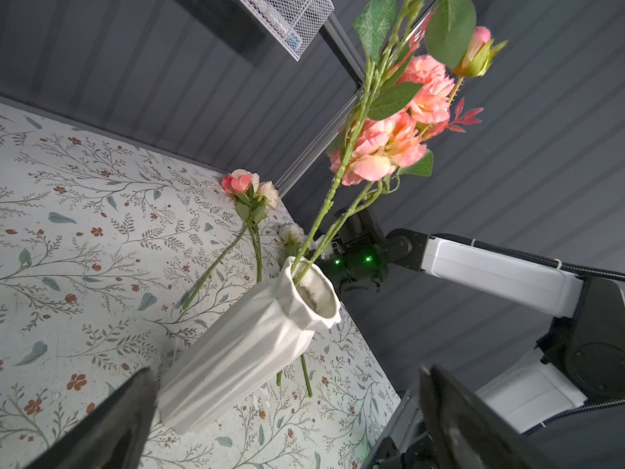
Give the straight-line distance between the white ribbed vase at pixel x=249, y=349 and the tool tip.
roughly 17.1 cm
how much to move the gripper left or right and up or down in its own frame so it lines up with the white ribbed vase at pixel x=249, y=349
left by 3.5 cm; down by 12.0 cm
